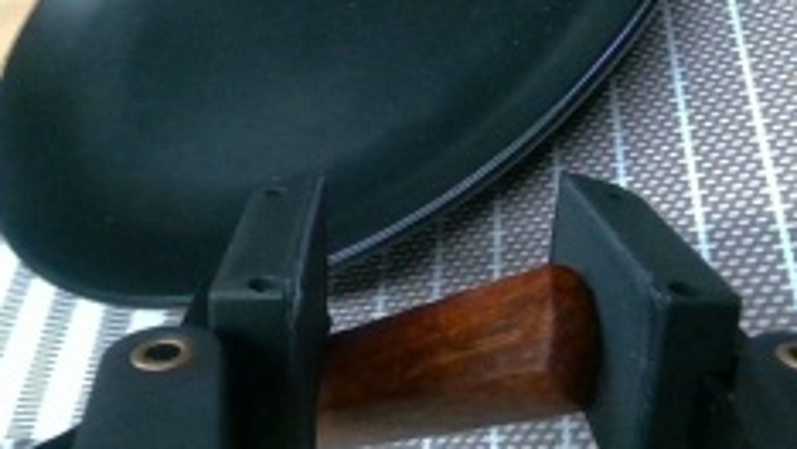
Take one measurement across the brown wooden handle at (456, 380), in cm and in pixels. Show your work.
Real size ≈ 1.5 cm
Endpoints: (444, 302), (464, 430)
Apparent size = sqrt((464 - 444)^2 + (430 - 302)^2) = 130 px
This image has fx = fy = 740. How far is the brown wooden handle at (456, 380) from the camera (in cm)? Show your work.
Depth = focal length * real size / apparent size = 740 * 1.5 / 130 = 8.5 cm
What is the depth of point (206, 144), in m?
0.20
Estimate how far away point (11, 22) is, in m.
0.33
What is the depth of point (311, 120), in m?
0.18
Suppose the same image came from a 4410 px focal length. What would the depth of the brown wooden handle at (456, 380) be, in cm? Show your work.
Depth = focal length * real size / apparent size = 4410 * 1.5 / 130 = 50.9 cm
